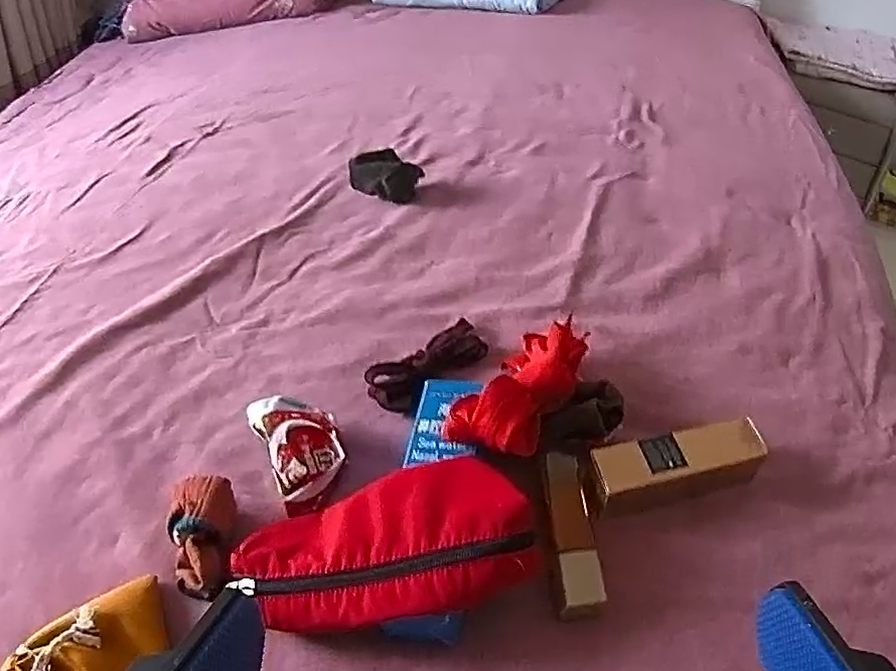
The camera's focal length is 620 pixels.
[request] Which appears later when sweeping across the photo from right to left, the red tassel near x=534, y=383 or the red-and-white snack wrapper?
[reply] The red-and-white snack wrapper.
[request] To stop the red-and-white snack wrapper from being pushed sideways into the red tassel, which side of the red-and-white snack wrapper should a stopper go on, right or left, as the camera sees it?
[reply] Right.
